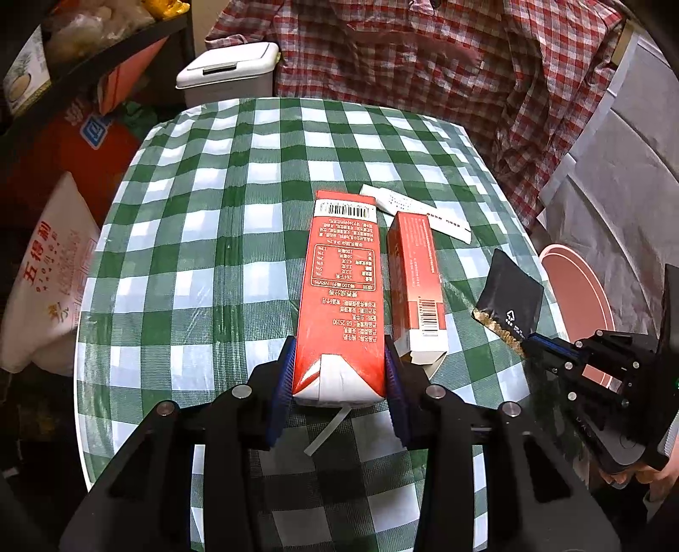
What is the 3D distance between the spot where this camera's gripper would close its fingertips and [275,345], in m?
0.05

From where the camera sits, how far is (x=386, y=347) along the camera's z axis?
4.26 inches

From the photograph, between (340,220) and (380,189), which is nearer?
(340,220)

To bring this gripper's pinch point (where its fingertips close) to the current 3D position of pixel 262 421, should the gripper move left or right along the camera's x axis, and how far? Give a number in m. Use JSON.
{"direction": "left", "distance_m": 0.022}

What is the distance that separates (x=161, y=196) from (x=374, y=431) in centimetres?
27.0

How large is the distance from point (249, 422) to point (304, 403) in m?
0.04

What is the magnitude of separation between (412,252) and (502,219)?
0.531 ft

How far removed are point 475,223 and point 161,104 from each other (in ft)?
2.54

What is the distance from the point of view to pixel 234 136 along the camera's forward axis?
0.25m

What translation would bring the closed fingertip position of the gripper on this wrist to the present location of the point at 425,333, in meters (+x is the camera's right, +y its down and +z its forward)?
(0.050, -0.002, 0.013)

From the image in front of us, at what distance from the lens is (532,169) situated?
0.44 meters

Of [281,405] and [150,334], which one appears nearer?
[281,405]

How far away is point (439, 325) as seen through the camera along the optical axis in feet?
0.48

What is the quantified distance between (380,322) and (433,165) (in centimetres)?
24.1

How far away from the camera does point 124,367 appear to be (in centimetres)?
13.1

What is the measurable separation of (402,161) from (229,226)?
198mm

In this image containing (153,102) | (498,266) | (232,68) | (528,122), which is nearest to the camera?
(498,266)

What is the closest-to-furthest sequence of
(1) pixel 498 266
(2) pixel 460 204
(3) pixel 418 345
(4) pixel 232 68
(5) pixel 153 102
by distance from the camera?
(3) pixel 418 345
(1) pixel 498 266
(2) pixel 460 204
(4) pixel 232 68
(5) pixel 153 102

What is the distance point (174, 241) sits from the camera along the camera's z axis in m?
0.18

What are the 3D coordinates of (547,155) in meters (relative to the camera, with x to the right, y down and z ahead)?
(0.454, -0.265, 0.389)

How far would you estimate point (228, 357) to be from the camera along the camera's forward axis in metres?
0.15

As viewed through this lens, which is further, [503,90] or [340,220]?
[503,90]

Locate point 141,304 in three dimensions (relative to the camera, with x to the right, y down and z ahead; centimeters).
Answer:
(-15.0, 2.1, 15.5)

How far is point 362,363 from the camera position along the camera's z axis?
0.10 m

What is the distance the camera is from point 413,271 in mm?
163

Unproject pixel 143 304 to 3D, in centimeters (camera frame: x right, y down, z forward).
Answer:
(-14.8, 2.1, 15.6)

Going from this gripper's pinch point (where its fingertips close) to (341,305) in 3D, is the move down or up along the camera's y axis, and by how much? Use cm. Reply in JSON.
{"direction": "up", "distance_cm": 2.2}
